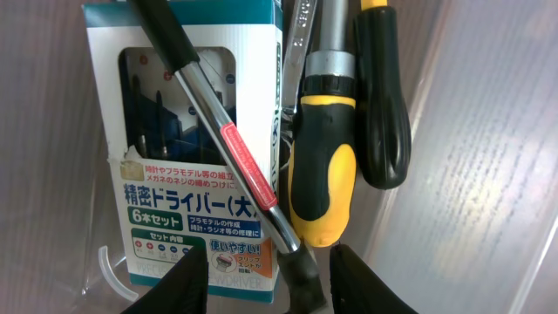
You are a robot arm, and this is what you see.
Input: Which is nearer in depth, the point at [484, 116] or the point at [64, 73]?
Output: The point at [484, 116].
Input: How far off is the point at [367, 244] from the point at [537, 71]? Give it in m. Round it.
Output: Around 0.11 m.
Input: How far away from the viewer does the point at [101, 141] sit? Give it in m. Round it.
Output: Around 0.17 m.
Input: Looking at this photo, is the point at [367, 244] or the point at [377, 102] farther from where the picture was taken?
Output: The point at [367, 244].
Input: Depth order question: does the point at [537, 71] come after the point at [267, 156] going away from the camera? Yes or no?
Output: Yes.
